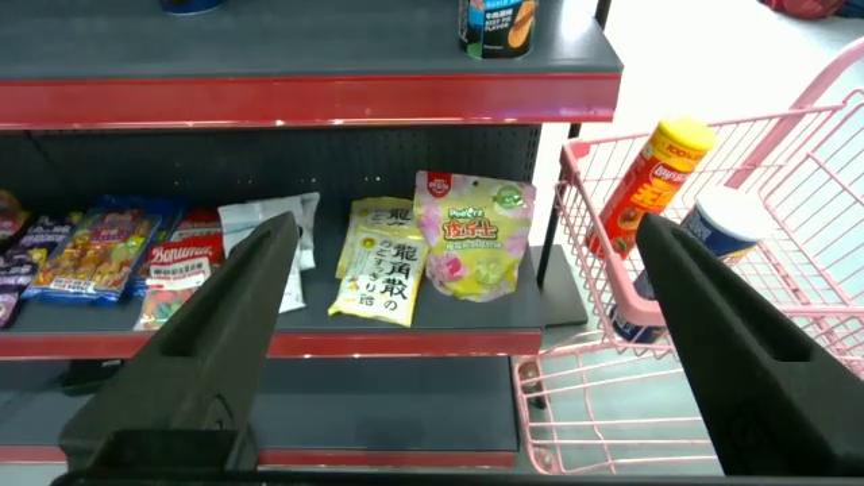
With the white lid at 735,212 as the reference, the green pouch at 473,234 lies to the left in the picture.
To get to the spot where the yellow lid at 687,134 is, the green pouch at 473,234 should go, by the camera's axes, 23 cm to the right, 11 cm up and 14 cm back.
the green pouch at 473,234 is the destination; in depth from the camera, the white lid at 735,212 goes farther
